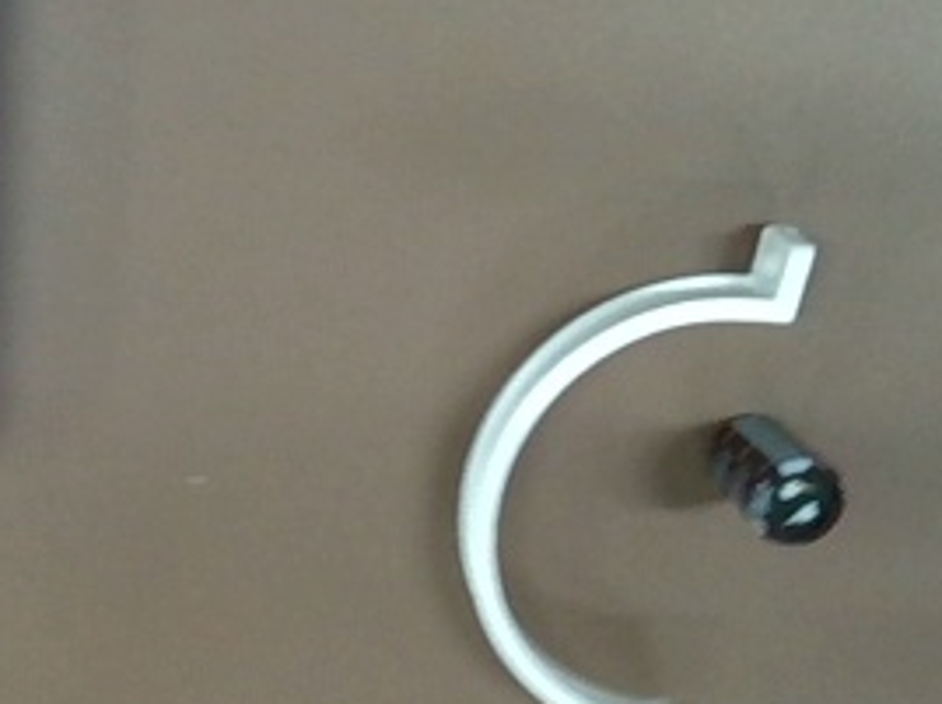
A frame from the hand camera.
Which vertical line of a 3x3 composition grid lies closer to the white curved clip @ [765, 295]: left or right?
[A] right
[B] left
[A]
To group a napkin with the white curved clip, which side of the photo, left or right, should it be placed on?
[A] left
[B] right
[B]
